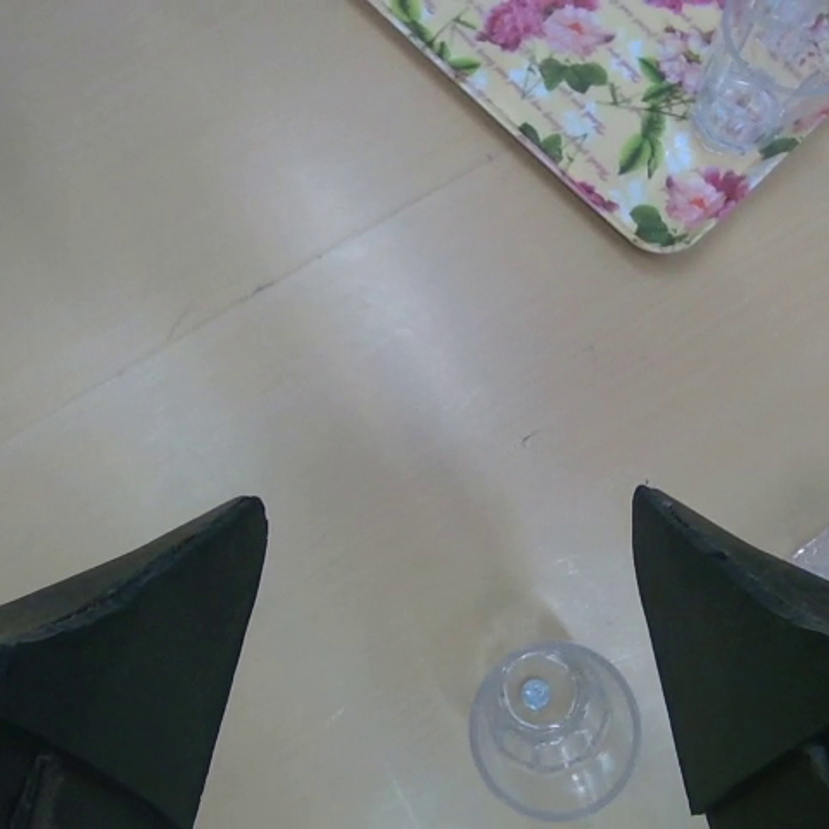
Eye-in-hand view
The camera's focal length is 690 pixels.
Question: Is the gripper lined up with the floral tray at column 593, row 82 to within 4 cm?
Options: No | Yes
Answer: No

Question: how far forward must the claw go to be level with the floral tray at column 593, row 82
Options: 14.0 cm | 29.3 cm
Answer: 29.3 cm

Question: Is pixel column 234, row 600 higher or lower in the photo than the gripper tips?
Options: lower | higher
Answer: lower

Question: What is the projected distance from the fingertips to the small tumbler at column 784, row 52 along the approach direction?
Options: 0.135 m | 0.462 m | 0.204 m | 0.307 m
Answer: 0.307 m

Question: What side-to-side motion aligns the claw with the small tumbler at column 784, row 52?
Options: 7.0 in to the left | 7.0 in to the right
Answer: 7.0 in to the right

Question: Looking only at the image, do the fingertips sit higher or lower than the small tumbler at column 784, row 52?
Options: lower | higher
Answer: lower

